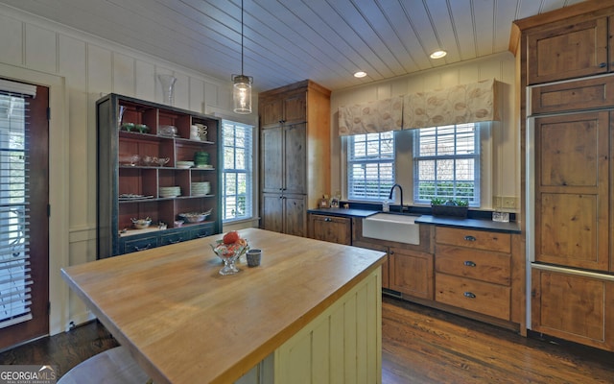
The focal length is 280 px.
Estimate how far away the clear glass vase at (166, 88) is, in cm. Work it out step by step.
Endpoints: (167, 74), (164, 103)
Actual size ≈ 31.4 cm
Size in pixels = √((167 - 164)² + (103 - 74)²) = 29 px
Depth = focal length × actual size / size in pixels = 280 × 31.4 / 29 = 303.2 cm
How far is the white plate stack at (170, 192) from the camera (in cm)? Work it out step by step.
Endpoints: (159, 192), (181, 191)
Actual size ≈ 23.7 cm
Size in pixels = √((181 - 159)² + (192 - 191)²) = 22 px
Depth = focal length × actual size / size in pixels = 280 × 23.7 / 22 = 301.6 cm
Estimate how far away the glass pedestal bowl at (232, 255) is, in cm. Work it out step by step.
Endpoints: (212, 248), (249, 248)
Actual size ≈ 18.8 cm
Size in pixels = 249 - 212 = 37 px
Depth = focal length × actual size / size in pixels = 280 × 18.8 / 37 = 142.3 cm
